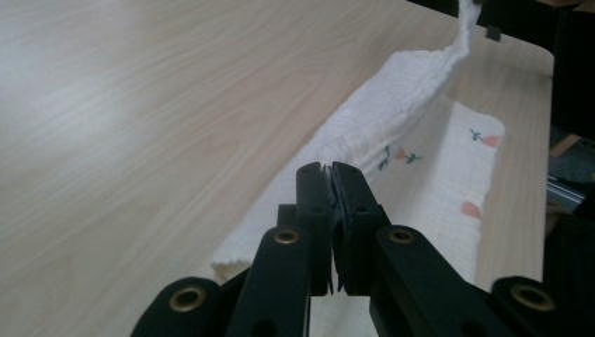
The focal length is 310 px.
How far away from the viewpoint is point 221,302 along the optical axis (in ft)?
0.191

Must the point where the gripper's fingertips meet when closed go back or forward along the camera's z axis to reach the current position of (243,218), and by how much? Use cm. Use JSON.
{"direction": "forward", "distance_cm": 9.4}

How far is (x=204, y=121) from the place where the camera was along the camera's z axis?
0.263m

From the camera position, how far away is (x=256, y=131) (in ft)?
0.862

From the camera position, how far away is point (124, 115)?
25.5cm

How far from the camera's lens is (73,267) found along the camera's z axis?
0.572 feet

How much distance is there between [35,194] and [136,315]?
4.44 inches

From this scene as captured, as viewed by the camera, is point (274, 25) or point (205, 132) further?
point (274, 25)

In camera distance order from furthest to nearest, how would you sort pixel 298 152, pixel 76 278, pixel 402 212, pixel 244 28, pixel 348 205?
pixel 244 28, pixel 298 152, pixel 402 212, pixel 76 278, pixel 348 205

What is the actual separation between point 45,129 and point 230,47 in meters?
0.195

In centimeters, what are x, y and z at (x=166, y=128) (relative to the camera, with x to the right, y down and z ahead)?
(-10.9, -3.3, 25.2)

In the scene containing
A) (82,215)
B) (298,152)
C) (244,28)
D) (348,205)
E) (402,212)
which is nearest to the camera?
(348,205)

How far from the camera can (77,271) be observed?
6.81 inches

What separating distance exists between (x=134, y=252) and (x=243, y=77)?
196mm

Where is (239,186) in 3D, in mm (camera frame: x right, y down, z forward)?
(-43, 13, 224)

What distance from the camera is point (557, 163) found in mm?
1315

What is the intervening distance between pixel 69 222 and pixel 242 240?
10.9 cm

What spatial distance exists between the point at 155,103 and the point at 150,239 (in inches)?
5.29

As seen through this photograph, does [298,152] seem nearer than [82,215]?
No

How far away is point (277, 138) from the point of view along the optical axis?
26.0 cm

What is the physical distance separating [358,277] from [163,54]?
1.072 feet

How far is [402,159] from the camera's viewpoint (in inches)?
10.29

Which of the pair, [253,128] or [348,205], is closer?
[348,205]

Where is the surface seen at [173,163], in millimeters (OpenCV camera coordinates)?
(-94, -4, 230)

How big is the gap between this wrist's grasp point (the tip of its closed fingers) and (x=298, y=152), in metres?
0.141

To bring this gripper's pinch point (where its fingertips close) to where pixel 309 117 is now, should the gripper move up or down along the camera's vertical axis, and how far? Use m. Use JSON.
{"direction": "up", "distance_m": 0.055}

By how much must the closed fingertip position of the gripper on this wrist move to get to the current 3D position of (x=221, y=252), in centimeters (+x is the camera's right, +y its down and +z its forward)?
(-5.8, 4.5, 7.7)
